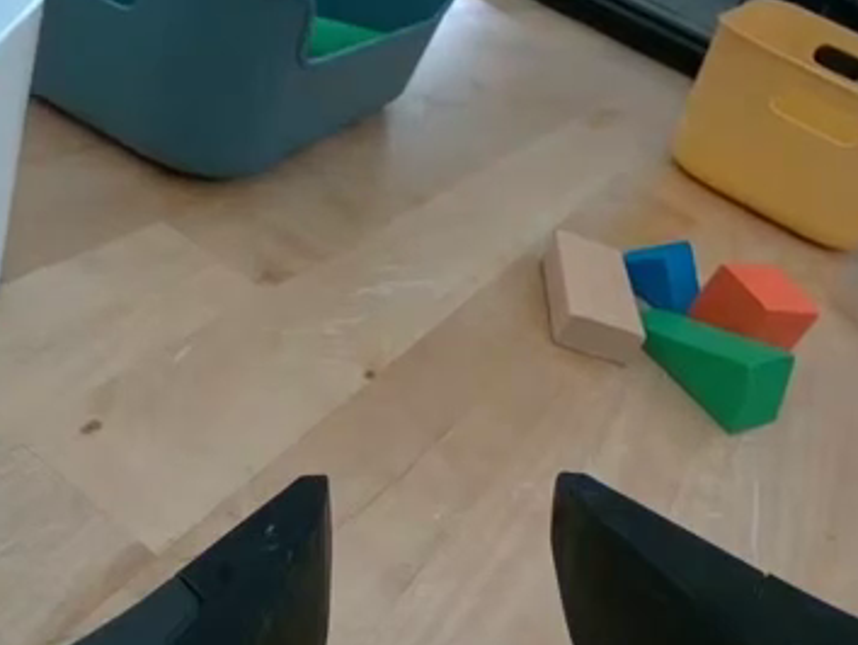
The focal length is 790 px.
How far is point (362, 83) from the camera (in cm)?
32.2
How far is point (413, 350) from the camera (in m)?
0.250
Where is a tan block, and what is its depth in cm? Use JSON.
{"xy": [595, 318], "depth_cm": 27.3}
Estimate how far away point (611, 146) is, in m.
0.450
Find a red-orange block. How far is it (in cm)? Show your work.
Location: (752, 301)
Endpoints: (707, 284), (812, 319)
Apparent size = sqrt((812 - 707)**2 + (319 - 284)**2) = 111 px
Physical size ~ 4.0 cm
Depth = focal length * physical size / apparent size = 790 * 4.0 / 111 = 28.5 cm
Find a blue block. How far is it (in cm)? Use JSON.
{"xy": [660, 265], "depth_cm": 31.7}
